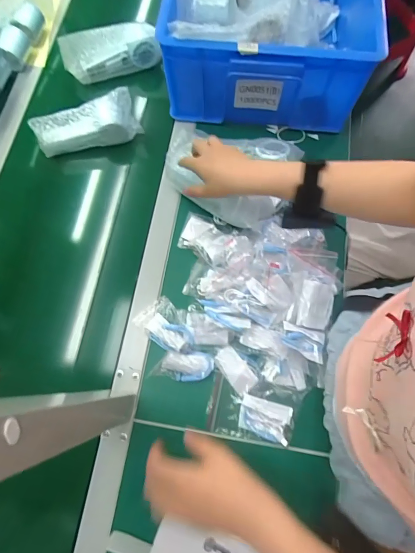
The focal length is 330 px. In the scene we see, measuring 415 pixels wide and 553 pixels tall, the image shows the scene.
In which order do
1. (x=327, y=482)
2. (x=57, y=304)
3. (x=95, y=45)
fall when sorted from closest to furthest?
(x=327, y=482) → (x=95, y=45) → (x=57, y=304)

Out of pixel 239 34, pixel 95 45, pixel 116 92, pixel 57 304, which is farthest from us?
pixel 57 304

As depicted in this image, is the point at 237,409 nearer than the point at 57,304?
Yes

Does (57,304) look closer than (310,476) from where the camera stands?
No

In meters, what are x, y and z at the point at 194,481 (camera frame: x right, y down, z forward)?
(-0.012, 0.193, 0.308)

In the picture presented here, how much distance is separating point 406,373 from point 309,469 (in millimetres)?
310

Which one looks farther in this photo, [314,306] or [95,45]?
[95,45]

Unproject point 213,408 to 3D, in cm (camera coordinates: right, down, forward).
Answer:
(0.9, 19.7, 48.9)

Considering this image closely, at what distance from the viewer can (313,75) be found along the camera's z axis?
1.667ft

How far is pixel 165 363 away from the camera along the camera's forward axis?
48.4 centimetres

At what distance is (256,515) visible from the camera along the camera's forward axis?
0.287 metres

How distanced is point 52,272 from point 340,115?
0.851 meters

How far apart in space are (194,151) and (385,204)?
272 mm

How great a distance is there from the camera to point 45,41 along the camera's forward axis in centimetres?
69.4

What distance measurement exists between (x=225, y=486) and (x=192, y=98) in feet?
1.925

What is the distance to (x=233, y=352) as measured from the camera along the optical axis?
49.7 cm

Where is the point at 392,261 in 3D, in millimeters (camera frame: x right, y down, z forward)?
(640, -51, 1131)

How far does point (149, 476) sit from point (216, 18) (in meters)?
0.650

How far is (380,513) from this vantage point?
1.188 ft

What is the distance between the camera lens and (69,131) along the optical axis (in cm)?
58.3

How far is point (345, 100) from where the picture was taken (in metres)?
0.567

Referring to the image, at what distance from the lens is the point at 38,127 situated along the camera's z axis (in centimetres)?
58.4

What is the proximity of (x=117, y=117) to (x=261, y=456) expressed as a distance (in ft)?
1.946
